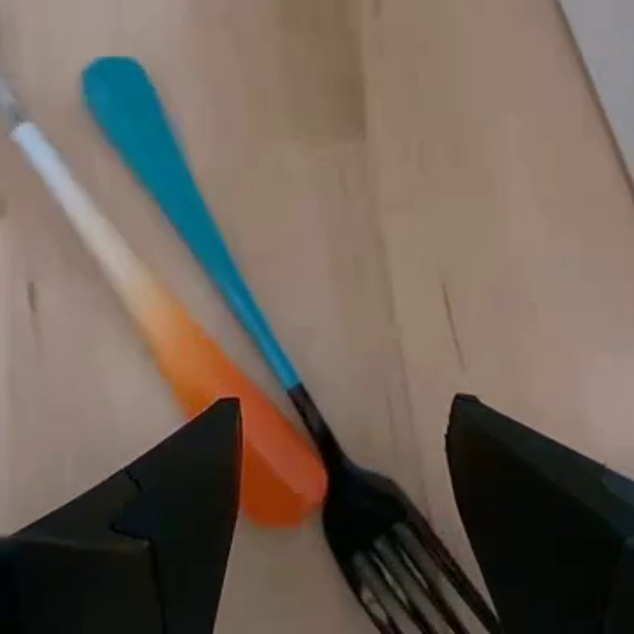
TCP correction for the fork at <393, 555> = Right: 0.011m, down: 0.039m.
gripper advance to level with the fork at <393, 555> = 0.006m.
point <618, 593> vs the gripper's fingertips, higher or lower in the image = Lower.
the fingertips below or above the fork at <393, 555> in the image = Above.
